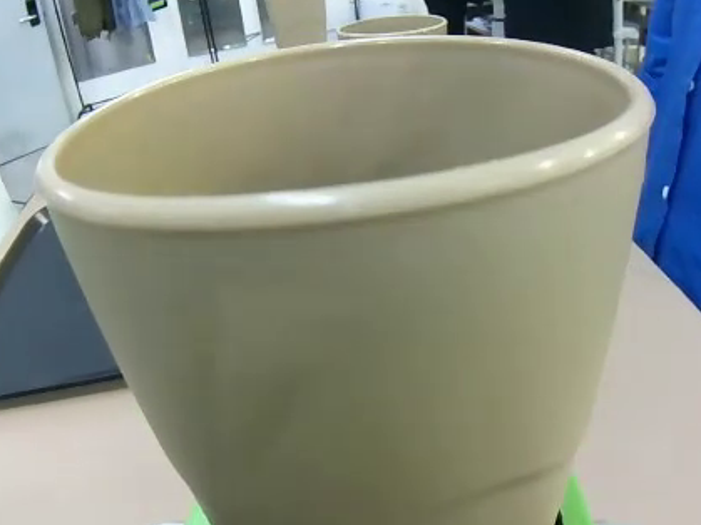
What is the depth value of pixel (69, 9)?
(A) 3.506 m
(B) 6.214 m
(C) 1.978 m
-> A
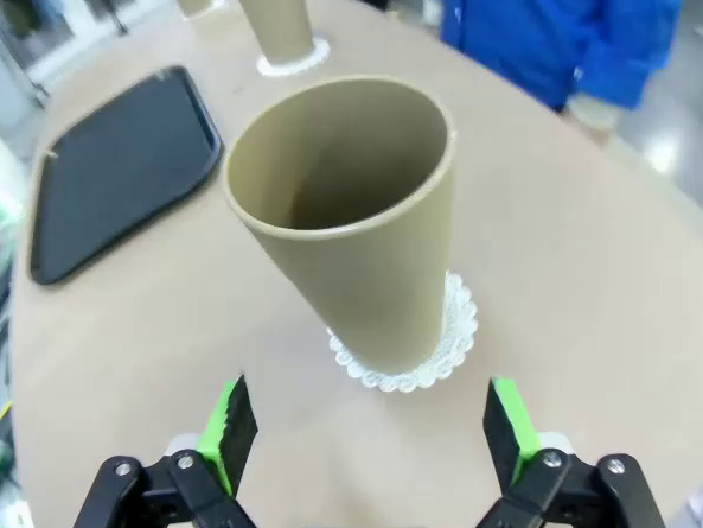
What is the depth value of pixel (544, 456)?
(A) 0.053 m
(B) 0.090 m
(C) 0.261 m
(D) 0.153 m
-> B
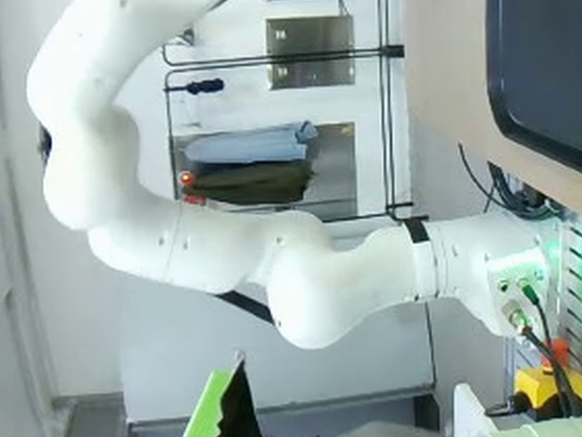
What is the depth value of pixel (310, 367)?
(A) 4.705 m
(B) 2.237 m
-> A
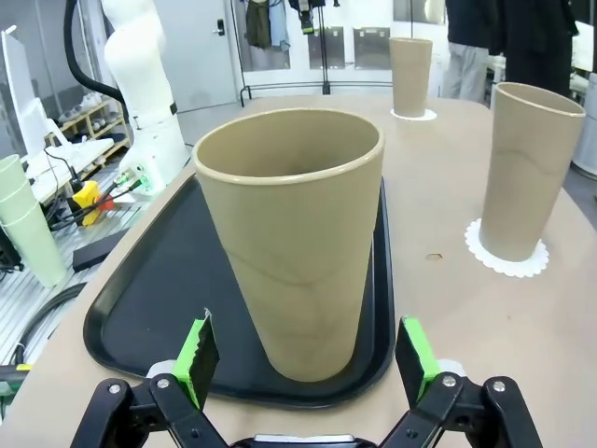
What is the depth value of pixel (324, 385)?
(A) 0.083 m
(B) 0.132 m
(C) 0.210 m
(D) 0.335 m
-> C
